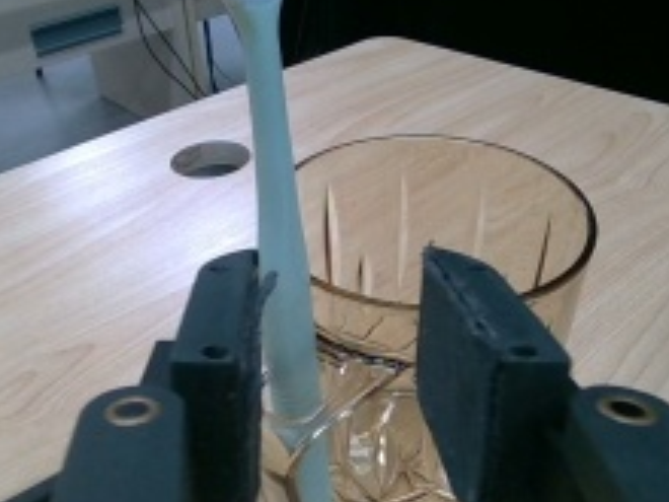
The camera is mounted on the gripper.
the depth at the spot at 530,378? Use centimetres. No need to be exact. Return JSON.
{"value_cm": 7}
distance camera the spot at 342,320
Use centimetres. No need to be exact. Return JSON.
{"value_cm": 14}
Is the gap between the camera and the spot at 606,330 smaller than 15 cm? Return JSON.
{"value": false}
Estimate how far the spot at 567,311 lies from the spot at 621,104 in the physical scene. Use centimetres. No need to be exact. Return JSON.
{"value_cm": 35}
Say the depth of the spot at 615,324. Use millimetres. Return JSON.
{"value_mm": 276}
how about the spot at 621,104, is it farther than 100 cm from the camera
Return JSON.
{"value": false}
